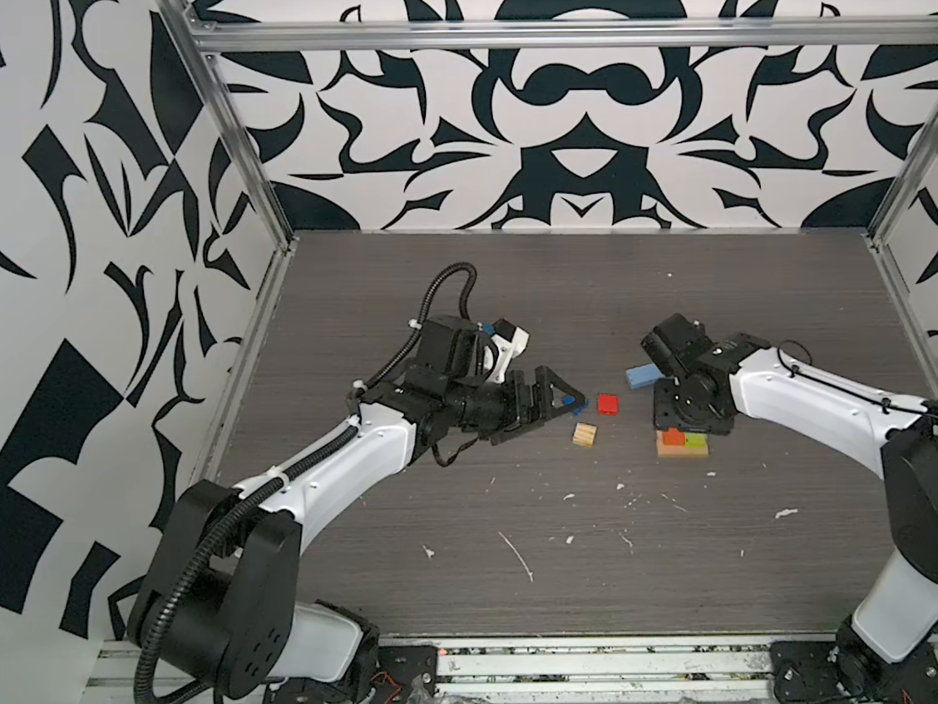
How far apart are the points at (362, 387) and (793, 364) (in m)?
0.442
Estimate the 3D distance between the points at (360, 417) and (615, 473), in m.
0.449
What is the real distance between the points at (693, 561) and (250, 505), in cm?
59.8
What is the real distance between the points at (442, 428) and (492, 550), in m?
0.271
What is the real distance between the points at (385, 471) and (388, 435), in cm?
3.9
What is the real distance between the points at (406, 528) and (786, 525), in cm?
52.9
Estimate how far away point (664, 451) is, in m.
0.937
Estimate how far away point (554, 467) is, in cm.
93.3
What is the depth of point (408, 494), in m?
0.905
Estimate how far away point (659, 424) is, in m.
0.828
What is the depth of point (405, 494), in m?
0.905
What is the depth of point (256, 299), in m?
1.203
